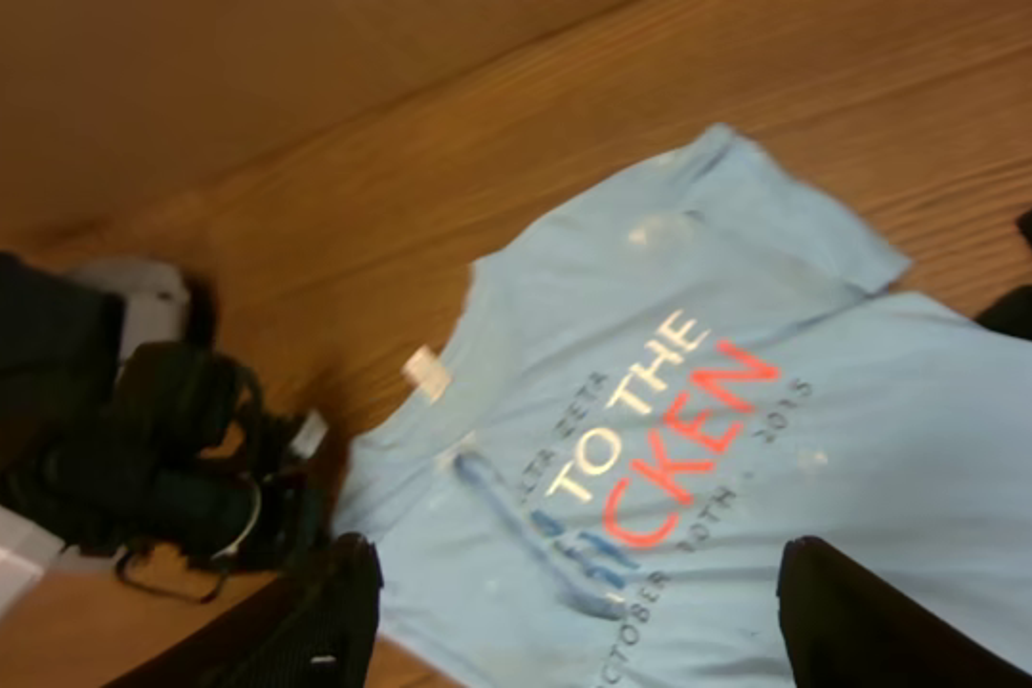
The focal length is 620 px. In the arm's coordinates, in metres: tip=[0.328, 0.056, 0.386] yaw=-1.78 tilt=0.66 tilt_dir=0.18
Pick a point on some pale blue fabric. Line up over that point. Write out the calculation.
Pale blue fabric: at (941, 446)
Where the gripper would land: (728, 476)
Offset right in the picture ≈ 0.145 m
Offset up in the picture ≈ 0.024 m
Picture right, in the arm's axes = (cos(yaw), sin(yaw)) = (cos(-1.78), sin(-1.78)) = (-0.208, -0.978)
Picture up, in the arm's axes = (-sin(yaw), cos(yaw)) = (0.978, -0.208)
Move = offset right × picture right + offset up × picture up = 0.145 × (-0.208, -0.978) + 0.024 × (0.978, -0.208) = (-0.007, -0.147) m
New position = tip + move = (0.328, 0.056) + (-0.007, -0.147) = (0.321, -0.091) m
Length of the move = √((-0.007)² + (-0.147)²) = 0.147 m
Lined up before moving (within 0.02 m)? 0.147 ≥ 0.02, so no
